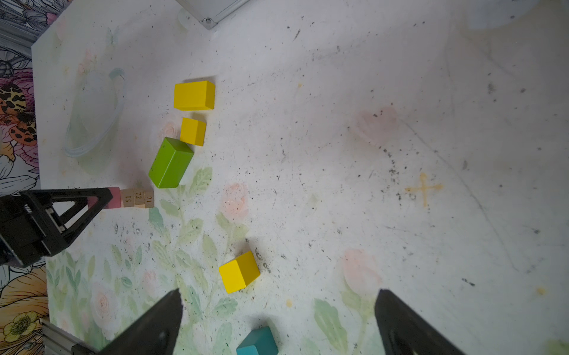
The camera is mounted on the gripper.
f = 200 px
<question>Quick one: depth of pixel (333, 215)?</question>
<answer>20.0 cm</answer>
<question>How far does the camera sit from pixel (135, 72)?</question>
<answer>33.6 cm</answer>
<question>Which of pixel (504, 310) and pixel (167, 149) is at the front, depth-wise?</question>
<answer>pixel (504, 310)</answer>
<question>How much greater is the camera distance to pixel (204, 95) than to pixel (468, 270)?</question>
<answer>9.5 cm</answer>
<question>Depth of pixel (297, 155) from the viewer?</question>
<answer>21.5 cm</answer>
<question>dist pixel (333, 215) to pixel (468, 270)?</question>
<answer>11.0 cm</answer>
